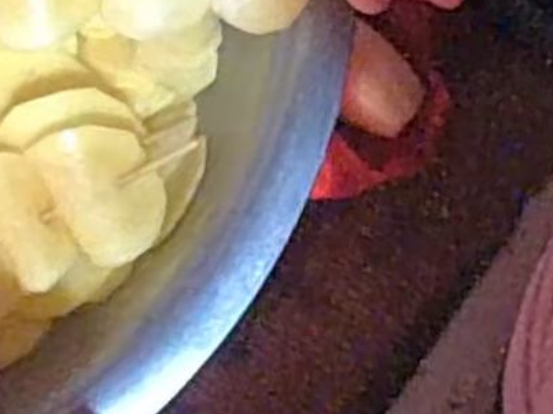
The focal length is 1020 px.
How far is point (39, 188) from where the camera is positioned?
37.6 centimetres

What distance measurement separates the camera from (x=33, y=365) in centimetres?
38.9

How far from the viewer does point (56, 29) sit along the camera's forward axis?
0.989ft

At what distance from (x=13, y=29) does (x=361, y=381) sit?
1.436 ft

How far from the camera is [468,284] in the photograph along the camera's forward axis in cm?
70.7

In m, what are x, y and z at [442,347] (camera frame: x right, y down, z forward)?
(0.107, 0.091, 0.699)

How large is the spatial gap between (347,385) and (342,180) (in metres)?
0.135

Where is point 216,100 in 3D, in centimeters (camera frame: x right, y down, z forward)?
(-2.4, -4.3, 41.1)

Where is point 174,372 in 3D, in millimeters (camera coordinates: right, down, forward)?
(-33, 53, 329)

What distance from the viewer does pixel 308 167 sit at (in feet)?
1.109

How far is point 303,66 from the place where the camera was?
349 millimetres

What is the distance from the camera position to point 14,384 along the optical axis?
0.387m

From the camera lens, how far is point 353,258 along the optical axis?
0.680 metres

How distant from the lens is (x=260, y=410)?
2.160 feet
